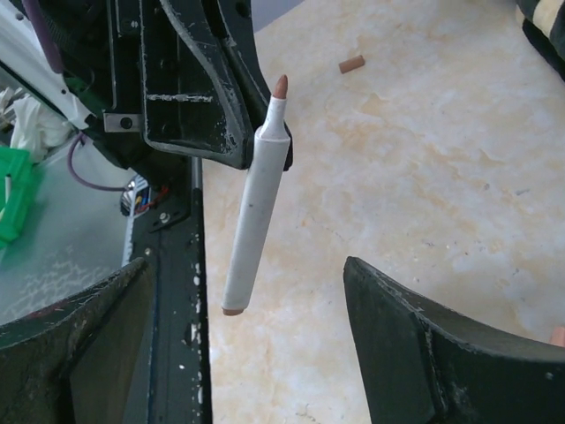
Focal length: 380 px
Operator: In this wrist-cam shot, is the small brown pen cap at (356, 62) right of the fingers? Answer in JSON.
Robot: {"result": true}
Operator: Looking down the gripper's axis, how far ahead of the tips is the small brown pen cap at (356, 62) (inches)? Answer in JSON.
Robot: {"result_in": 15}
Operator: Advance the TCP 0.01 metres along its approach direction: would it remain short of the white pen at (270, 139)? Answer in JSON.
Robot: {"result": true}
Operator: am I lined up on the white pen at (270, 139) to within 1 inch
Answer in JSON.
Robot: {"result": false}
